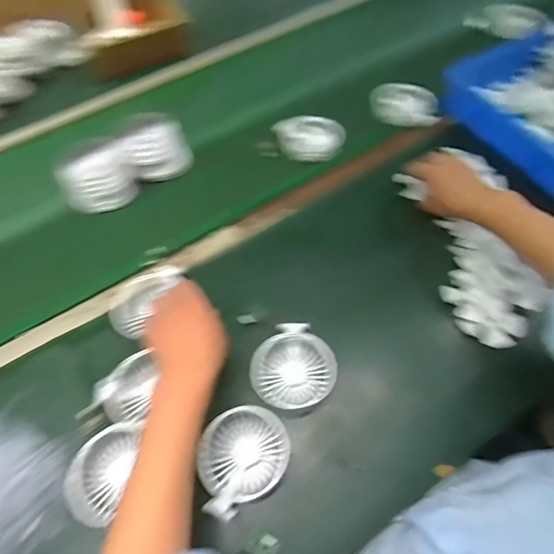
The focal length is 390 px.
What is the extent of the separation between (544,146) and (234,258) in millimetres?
480

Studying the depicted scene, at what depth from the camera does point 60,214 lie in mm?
724

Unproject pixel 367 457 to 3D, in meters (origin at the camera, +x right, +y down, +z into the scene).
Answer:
(0.101, 0.202, 0.430)

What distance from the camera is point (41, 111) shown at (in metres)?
0.799

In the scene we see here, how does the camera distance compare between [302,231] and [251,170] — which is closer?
[251,170]

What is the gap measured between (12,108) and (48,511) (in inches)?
29.50

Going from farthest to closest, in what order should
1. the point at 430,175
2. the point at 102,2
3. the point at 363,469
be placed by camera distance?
the point at 102,2
the point at 430,175
the point at 363,469

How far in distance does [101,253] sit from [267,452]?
1.754ft

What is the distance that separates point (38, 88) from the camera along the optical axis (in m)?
0.814

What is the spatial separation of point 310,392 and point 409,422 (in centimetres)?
11.8

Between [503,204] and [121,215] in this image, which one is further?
[121,215]

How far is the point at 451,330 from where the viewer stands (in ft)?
1.676

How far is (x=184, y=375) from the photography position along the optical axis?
37.1 centimetres

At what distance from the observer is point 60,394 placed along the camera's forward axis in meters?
0.484

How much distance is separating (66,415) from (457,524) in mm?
435

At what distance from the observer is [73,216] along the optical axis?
73.2cm

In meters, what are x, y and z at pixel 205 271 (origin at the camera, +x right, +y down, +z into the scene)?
(-0.104, -0.008, 0.565)

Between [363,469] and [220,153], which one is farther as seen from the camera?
[220,153]

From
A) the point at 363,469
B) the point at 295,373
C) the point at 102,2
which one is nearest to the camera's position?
the point at 363,469

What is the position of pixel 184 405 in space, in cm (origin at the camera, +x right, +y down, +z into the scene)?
(-8.7, 12.0, 36.1)

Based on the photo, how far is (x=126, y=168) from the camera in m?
0.621

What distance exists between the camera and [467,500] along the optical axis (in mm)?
321

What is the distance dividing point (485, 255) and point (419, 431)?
266 millimetres
